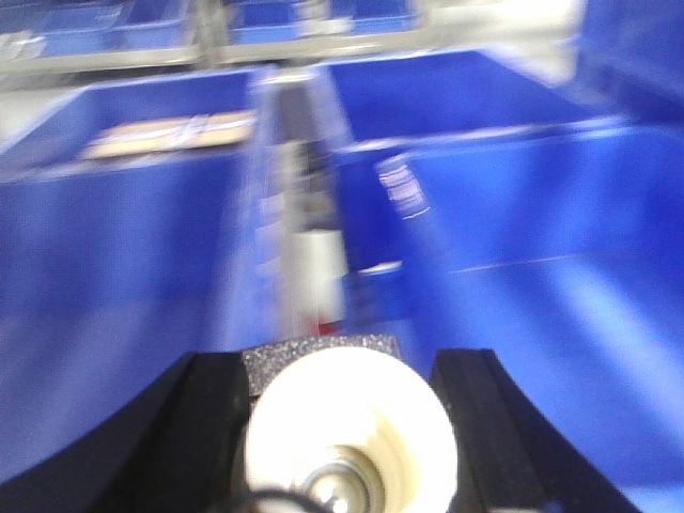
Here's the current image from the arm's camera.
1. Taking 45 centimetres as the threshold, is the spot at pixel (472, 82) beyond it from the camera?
yes
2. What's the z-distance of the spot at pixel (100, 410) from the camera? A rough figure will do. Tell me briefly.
From the viewpoint of this photo, the spot at pixel (100, 410) is 0.48 metres away.
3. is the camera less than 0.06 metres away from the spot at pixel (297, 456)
no
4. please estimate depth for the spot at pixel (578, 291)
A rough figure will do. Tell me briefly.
Looking through the camera, the spot at pixel (578, 291) is about 0.60 metres away.
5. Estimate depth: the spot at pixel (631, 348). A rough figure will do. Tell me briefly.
The range from the camera to the spot at pixel (631, 348) is 0.52 metres.
